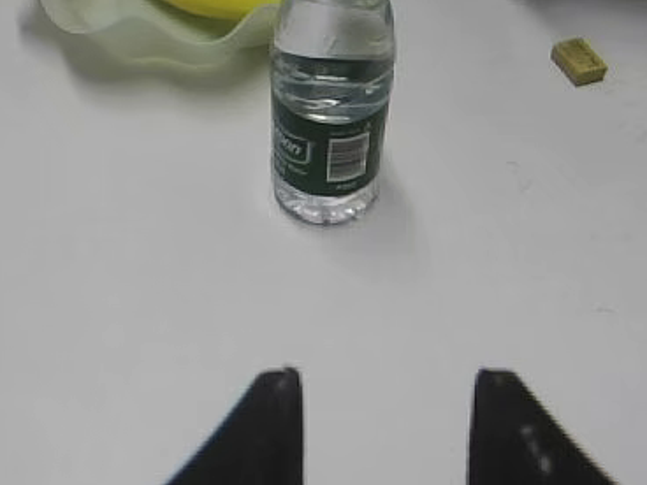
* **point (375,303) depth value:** 43cm
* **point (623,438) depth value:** 39cm
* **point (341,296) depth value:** 43cm
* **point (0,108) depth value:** 50cm
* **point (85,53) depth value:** 54cm
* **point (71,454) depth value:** 38cm
